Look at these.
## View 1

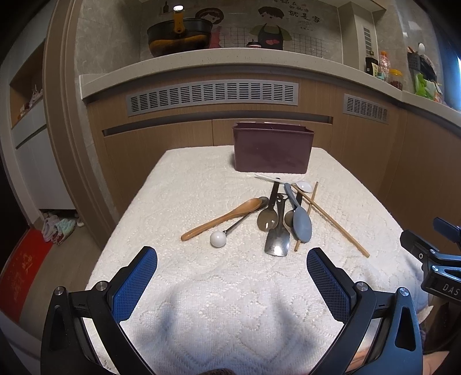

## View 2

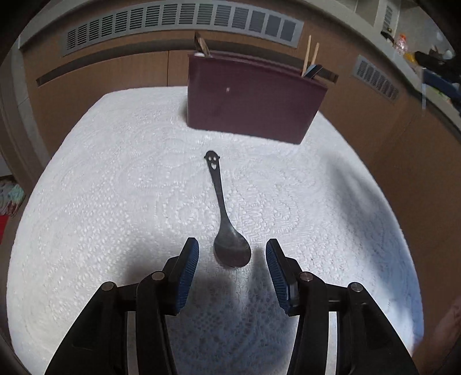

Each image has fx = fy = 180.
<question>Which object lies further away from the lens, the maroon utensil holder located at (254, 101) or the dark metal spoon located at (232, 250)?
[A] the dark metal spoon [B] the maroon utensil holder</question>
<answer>[B]</answer>
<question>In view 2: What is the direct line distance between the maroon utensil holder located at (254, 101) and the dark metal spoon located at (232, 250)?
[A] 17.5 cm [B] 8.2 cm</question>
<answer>[A]</answer>
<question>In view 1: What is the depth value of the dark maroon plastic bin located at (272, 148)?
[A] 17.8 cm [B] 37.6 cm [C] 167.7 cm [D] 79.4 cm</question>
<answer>[B]</answer>
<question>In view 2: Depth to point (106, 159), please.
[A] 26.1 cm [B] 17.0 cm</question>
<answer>[B]</answer>
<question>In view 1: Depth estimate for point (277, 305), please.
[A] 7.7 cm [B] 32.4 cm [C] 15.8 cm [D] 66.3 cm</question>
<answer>[C]</answer>
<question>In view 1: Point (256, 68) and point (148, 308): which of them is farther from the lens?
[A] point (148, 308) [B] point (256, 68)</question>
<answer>[B]</answer>
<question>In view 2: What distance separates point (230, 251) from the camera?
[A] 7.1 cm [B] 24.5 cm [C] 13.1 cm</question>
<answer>[C]</answer>
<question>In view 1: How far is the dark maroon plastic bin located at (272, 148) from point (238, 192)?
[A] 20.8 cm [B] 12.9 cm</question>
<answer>[B]</answer>
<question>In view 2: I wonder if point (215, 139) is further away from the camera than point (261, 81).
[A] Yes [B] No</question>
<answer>[A]</answer>
